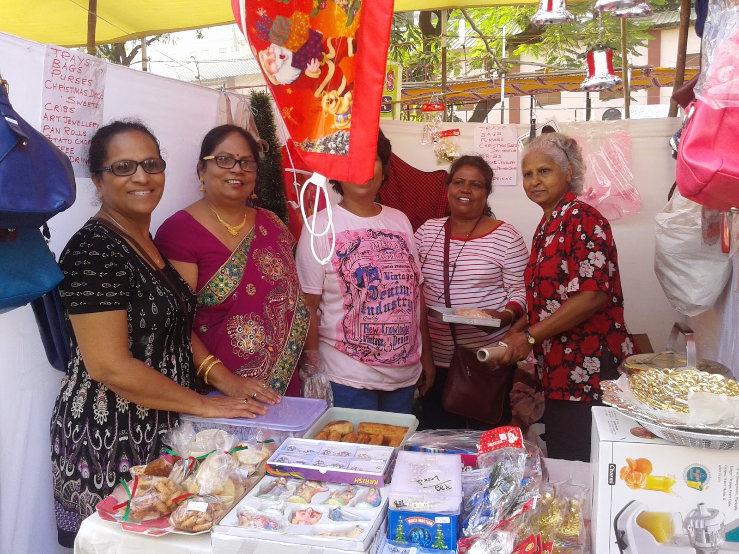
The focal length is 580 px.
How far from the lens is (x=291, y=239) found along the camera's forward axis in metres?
2.42

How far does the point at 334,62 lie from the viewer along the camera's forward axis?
1473 mm

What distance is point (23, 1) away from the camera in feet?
11.3

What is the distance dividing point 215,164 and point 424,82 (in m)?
5.89

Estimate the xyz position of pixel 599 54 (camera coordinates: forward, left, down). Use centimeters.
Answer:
(482, -191, -185)

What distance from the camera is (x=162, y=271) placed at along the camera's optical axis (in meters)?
1.87

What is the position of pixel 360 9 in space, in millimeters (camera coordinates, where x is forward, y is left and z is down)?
(1391, 20, -642)

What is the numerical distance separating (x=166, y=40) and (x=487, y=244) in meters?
5.62

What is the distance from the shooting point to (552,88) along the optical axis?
786 centimetres

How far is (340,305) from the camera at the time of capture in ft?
7.73

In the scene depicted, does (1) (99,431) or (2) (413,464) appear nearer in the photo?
(2) (413,464)

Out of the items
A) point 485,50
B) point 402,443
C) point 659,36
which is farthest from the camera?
point 659,36

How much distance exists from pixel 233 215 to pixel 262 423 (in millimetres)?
852

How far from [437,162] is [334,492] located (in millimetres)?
3142

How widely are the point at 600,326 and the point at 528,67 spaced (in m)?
13.7

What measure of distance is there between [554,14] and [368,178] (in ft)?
8.31

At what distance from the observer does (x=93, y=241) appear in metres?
1.68

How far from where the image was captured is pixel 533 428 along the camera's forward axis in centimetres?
335

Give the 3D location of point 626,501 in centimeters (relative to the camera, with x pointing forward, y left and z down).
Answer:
(118, -52, 46)

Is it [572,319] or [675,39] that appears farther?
[675,39]

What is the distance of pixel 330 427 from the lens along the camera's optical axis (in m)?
1.75

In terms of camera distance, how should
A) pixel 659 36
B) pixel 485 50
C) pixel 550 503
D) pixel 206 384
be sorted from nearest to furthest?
1. pixel 550 503
2. pixel 206 384
3. pixel 485 50
4. pixel 659 36
